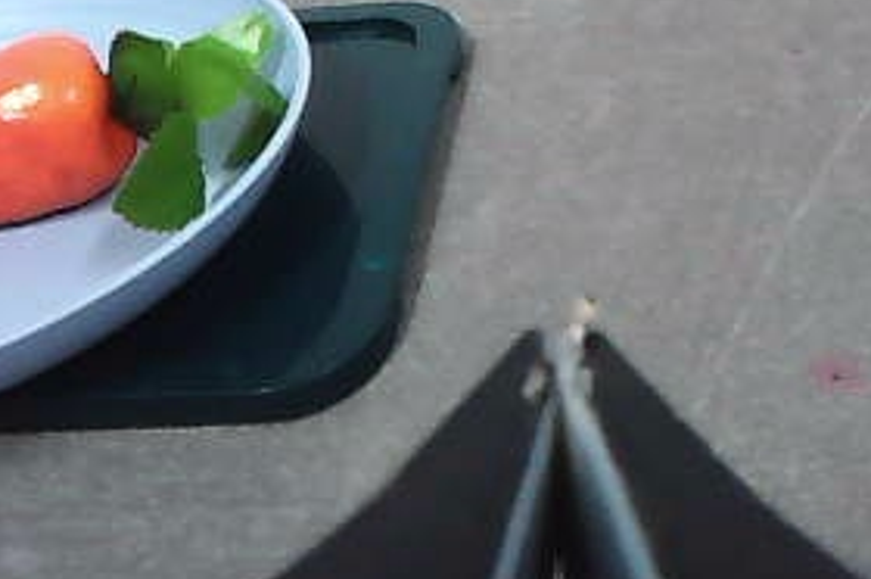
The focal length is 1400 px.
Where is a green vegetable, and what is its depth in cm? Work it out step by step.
Pixel: (172, 85)
Edges: (126, 122), (282, 118)
Size in the image = sqrt((282 - 126)^2 + (122 - 118)^2) = 156 px
True size: about 3.7 cm
Depth = focal length * true size / size in the image = 1400 * 3.7 / 156 = 33.2 cm
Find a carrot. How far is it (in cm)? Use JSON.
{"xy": [13, 138], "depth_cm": 32.9}
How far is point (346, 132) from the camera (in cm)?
37.6
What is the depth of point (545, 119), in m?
0.38
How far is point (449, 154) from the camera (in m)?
0.37
